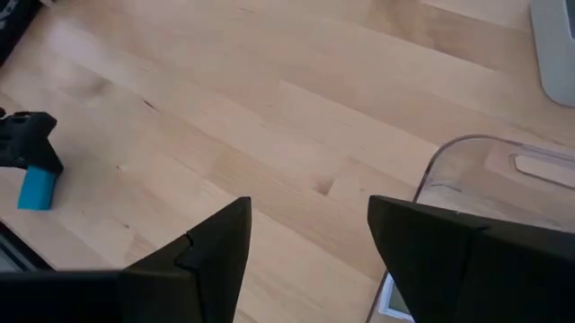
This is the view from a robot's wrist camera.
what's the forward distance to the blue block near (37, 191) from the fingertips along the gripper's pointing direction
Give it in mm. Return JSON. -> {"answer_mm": 230}
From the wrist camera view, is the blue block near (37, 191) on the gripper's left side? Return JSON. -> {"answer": true}
